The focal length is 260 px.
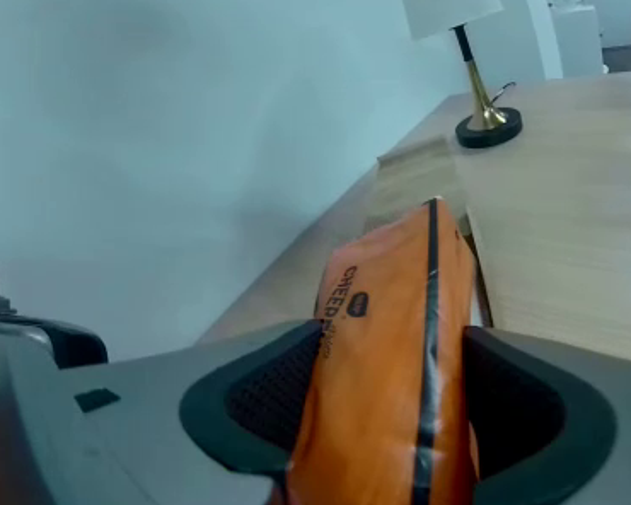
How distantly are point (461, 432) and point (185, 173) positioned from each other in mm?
435

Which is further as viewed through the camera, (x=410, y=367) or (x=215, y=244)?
(x=215, y=244)

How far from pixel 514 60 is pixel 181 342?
4.009ft

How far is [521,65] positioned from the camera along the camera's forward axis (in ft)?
1.80

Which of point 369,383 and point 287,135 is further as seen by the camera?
point 287,135

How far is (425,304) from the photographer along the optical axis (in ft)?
0.29

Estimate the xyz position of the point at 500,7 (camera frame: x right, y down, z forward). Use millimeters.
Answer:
(239, -342, 192)

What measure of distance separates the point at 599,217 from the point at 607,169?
89mm

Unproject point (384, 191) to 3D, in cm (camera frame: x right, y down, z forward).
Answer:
(8.0, -7.1, 29.1)

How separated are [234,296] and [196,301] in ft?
0.21

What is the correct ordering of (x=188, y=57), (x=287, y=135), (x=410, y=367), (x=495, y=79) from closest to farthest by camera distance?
(x=410, y=367)
(x=188, y=57)
(x=287, y=135)
(x=495, y=79)

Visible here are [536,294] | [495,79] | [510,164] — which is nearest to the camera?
[536,294]

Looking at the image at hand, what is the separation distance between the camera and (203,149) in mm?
386

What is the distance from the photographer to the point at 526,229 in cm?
21.2

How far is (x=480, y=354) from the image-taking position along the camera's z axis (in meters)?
0.07

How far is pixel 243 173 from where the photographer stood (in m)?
0.43

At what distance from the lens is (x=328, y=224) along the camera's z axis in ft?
1.56

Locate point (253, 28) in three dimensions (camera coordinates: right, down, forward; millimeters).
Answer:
(-135, -371, 352)

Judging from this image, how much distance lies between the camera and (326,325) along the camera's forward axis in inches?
4.26

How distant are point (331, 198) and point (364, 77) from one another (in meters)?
0.28

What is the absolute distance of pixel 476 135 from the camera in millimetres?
344

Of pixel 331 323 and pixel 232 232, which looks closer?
pixel 331 323
